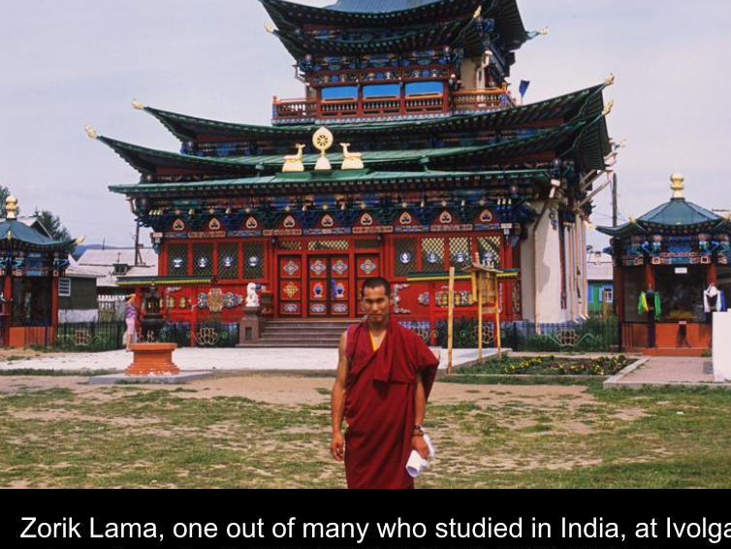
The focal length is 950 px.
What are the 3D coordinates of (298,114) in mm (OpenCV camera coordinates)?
(-2453, -5812, 34800)

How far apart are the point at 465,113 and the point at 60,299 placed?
18756mm

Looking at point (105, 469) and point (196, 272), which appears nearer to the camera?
point (105, 469)

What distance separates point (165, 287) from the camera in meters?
30.0

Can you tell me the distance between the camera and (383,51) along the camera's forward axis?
113 feet

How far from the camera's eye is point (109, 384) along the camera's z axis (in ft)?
56.4

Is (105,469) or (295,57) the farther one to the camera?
(295,57)

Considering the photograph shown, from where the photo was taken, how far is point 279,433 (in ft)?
36.7

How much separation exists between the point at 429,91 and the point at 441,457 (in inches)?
1027

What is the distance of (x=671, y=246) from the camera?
2543 cm

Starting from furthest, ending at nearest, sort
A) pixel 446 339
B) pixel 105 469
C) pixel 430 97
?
pixel 430 97 > pixel 446 339 > pixel 105 469

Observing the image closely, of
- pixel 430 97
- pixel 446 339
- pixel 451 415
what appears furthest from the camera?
pixel 430 97

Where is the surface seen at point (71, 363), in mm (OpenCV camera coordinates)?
(-6678, 2012, 21993)

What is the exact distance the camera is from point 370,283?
6118mm

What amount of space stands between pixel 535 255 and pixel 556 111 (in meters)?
4.77

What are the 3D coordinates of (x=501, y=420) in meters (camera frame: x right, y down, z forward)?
(1.74, 1.86, 12.17)

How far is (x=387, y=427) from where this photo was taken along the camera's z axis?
19.3ft

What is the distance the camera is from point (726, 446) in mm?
9728

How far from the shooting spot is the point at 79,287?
43.9 meters

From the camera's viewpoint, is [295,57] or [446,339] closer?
[446,339]

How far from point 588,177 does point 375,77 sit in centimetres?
861

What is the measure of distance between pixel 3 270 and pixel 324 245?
10436 millimetres

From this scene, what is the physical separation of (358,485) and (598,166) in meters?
32.1
